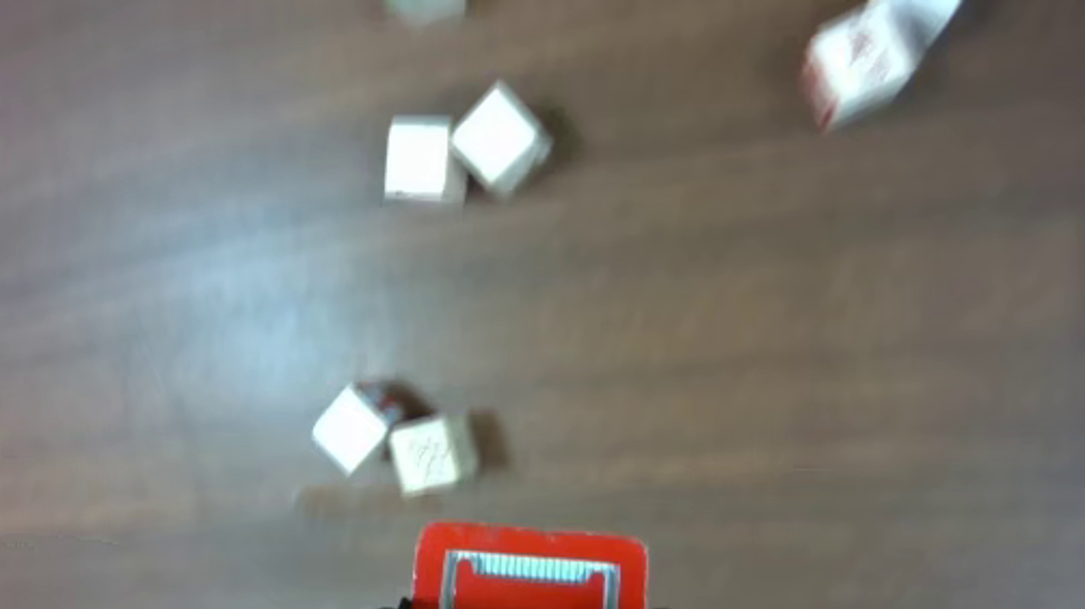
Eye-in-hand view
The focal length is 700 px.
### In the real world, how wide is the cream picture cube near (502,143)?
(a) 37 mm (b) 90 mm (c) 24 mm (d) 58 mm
(a) 37 mm

